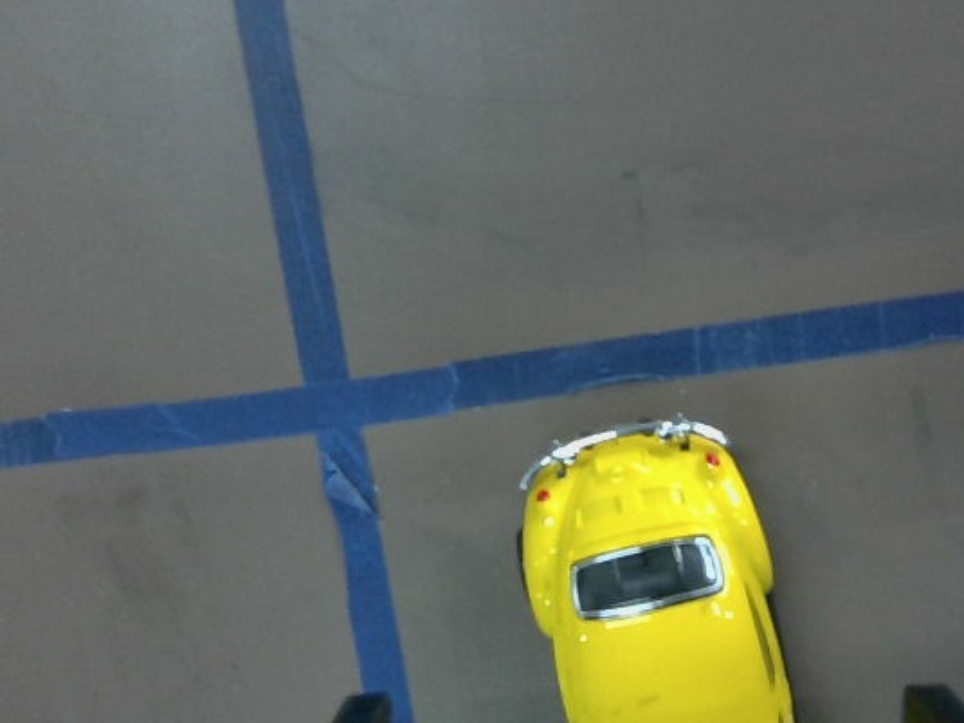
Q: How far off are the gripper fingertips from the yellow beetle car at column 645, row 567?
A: I'd put it at 0.033m.
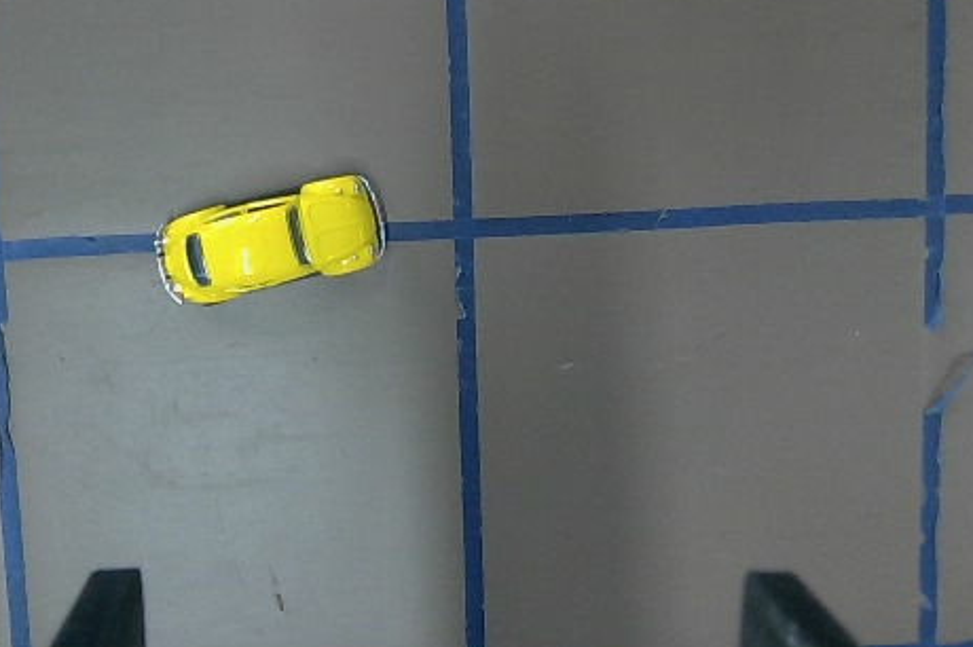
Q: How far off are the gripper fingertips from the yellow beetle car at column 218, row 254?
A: I'd put it at 0.335m.
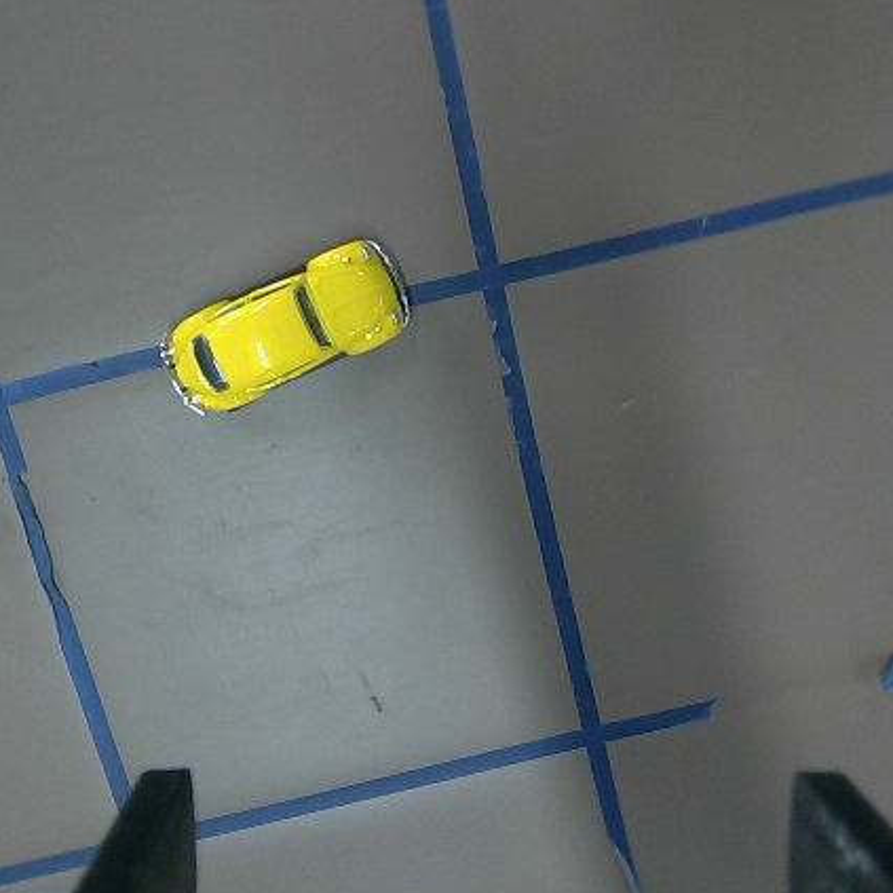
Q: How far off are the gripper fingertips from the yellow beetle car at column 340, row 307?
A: I'd put it at 0.274m.
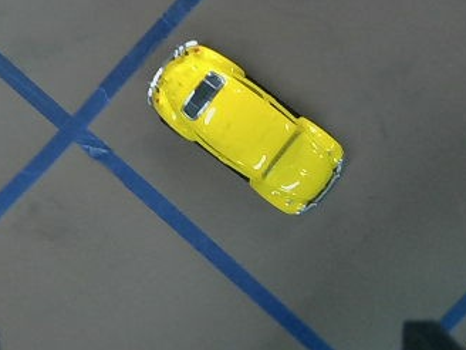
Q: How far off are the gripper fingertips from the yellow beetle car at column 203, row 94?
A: I'd put it at 0.183m.
